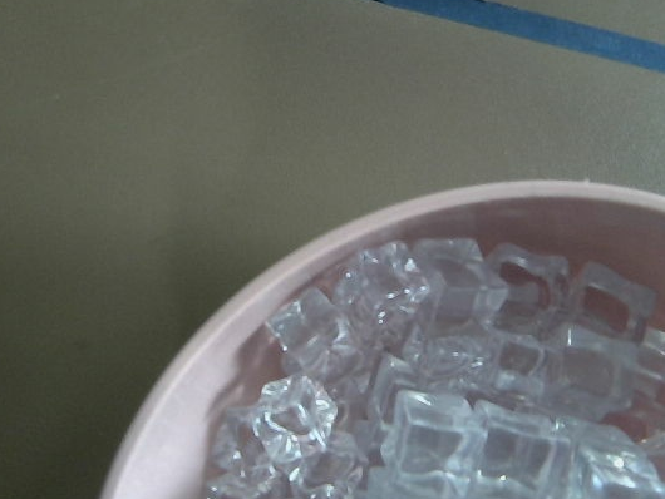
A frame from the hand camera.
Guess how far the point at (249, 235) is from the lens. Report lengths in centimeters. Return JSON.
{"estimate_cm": 22.0}
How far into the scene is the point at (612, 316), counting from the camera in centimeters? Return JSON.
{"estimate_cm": 17.8}
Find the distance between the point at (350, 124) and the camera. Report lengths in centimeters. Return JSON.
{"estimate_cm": 21.7}
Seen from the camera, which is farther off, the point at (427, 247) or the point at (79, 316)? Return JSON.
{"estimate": "point at (79, 316)"}
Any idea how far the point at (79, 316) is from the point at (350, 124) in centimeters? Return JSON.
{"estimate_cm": 12.6}
